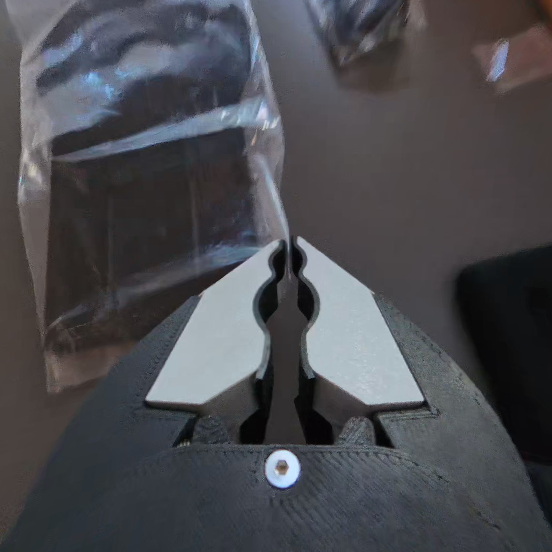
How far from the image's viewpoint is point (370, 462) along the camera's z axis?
0.168ft

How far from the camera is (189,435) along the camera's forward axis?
62 millimetres

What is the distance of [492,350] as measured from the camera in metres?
0.14

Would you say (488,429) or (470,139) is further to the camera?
(470,139)

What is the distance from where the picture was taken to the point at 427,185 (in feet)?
0.58

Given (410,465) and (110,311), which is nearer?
(410,465)

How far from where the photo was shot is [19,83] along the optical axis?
22.0 centimetres

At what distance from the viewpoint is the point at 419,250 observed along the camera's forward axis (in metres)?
0.17

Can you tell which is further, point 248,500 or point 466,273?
point 466,273

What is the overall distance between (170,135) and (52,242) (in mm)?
102

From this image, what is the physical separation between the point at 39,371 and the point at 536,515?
0.722ft

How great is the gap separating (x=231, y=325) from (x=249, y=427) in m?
0.10

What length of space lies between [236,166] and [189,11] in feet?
0.46

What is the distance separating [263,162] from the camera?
0.19 metres

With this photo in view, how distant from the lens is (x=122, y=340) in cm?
17.5

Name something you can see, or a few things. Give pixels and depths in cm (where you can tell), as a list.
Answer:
- small clear bag (358, 11)
- dark table (413, 161): 18.0 cm
- large clear bag (144, 131)

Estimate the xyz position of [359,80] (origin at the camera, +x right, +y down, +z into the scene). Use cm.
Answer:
(5.9, -13.8, 19.5)

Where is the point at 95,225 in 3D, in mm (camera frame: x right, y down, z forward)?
(-114, -33, 191)
